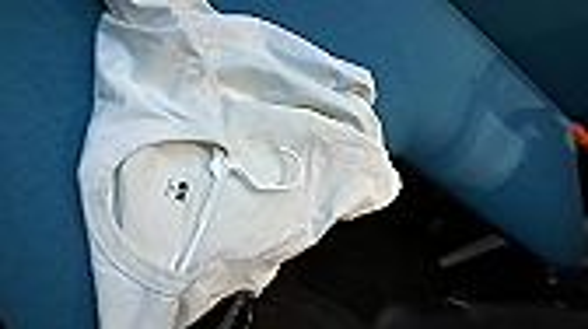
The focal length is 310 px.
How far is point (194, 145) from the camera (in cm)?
37.6
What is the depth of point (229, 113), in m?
0.421
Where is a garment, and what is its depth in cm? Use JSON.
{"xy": [204, 208], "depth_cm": 36.0}
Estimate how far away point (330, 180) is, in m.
0.467
